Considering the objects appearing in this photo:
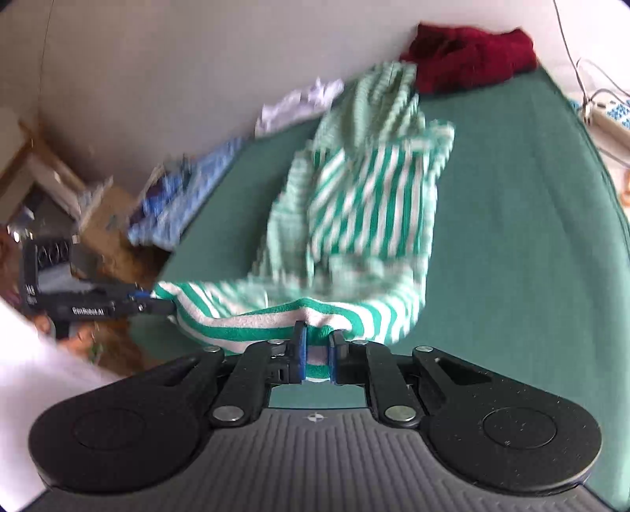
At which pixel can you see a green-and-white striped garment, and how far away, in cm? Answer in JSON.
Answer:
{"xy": [365, 212], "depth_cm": 32.0}

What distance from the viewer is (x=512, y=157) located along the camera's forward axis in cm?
27.4

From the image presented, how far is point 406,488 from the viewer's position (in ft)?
0.120

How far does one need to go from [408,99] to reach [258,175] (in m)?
0.338

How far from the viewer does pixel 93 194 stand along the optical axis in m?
1.096

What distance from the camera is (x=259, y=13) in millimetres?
527

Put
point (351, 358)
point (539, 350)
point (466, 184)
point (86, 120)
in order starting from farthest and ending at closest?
point (86, 120), point (466, 184), point (539, 350), point (351, 358)

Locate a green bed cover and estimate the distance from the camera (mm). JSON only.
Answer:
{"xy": [523, 220], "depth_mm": 229}

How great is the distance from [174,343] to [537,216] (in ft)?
1.663

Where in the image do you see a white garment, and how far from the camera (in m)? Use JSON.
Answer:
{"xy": [299, 102], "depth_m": 0.631}

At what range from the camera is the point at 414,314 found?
23.6 cm

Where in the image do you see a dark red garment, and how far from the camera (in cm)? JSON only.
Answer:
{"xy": [468, 54], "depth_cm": 33.1}

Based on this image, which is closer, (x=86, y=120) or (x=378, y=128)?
(x=378, y=128)

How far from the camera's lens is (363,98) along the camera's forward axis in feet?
1.655

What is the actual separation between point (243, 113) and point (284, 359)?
93.8cm

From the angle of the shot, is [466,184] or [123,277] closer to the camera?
[466,184]

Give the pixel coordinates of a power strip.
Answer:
(610, 117)

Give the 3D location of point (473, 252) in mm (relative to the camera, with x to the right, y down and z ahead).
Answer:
(143, -7, 244)

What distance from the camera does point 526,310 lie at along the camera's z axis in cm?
18.8

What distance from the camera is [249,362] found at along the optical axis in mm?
78

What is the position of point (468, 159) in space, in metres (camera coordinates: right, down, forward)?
(0.183, -0.123, 0.310)

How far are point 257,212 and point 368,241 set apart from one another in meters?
0.260
